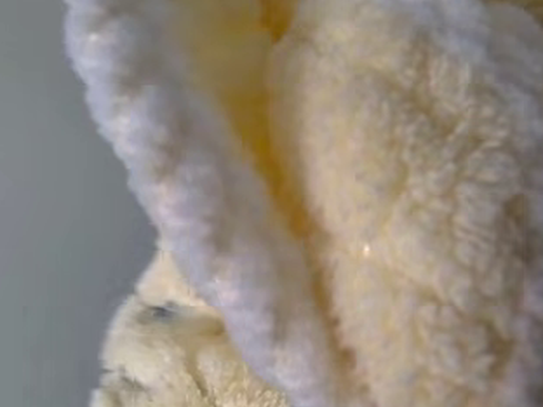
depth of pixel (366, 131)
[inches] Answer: 2.3 inches
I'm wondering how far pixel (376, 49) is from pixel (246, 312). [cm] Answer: 2.7 centimetres
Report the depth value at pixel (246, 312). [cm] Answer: 6.0 centimetres
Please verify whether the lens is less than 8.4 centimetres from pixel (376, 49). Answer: yes
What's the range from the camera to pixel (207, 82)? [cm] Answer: 6.6 centimetres
